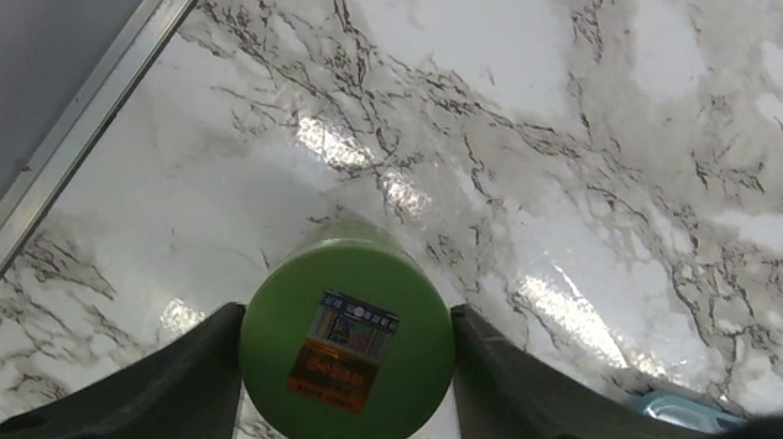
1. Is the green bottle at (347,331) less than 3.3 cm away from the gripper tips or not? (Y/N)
Y
